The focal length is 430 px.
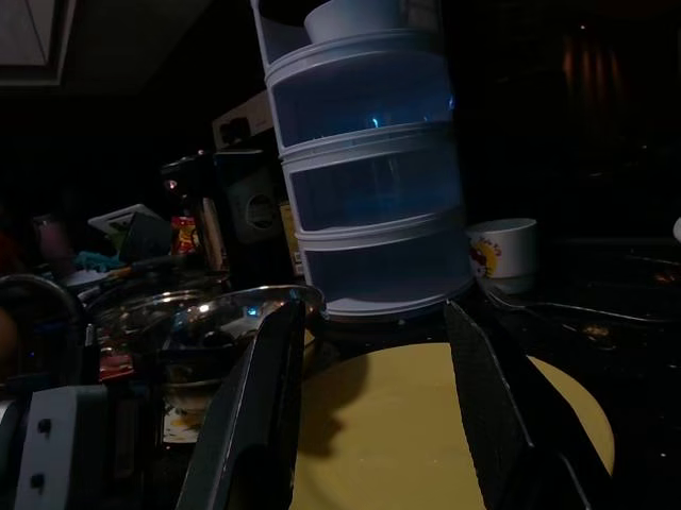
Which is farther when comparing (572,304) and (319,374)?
(572,304)

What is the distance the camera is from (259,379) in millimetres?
75

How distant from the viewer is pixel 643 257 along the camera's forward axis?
461mm

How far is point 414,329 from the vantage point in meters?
0.478

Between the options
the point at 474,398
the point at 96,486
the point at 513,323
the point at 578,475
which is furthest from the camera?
the point at 513,323

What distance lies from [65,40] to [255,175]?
0.765m

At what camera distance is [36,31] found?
108.2 centimetres

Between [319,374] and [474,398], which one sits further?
[319,374]

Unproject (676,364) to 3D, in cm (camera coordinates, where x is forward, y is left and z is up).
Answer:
(31.7, -24.9, -8.7)

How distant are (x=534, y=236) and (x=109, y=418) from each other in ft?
1.555

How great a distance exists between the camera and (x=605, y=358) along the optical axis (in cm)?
34.2

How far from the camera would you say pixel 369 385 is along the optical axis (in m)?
0.351

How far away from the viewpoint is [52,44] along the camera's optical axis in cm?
114.2

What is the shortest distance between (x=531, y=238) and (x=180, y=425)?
41.7cm

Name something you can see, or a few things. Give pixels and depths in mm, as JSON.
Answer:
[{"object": "plate", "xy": [394, 424], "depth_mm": 301}]

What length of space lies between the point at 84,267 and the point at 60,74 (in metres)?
0.579

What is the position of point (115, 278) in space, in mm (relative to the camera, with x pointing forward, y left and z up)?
(1106, 575, -81)

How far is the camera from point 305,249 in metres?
0.556
